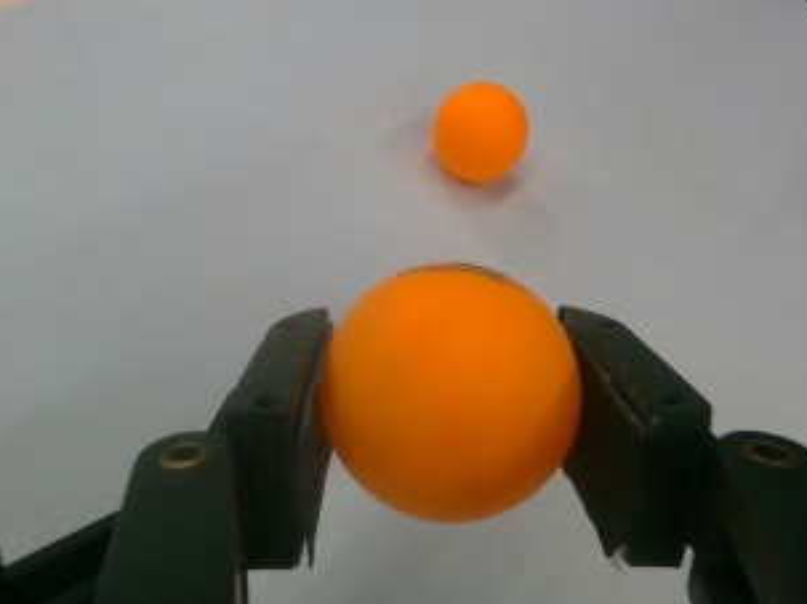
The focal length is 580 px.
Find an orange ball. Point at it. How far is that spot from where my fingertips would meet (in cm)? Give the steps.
Where the fingertips would meet: pixel (435, 357), depth ≈ 11.4 cm
Orange ball: pixel (451, 392), depth ≈ 7.2 cm
Forward = object depth - fingertip depth = 7.2 - 11.4 = -4.2 cm
Right of the fingertips ≈ -0.2 cm
Down from the fingertips ≈ 0.2 cm
Distance = √(forward² + right² + down²) = √((-4.2)² + (-0.2)² + 0.2²) = 4.2 cm
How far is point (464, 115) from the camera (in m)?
0.23
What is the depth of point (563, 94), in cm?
30.1
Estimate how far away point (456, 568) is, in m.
0.17
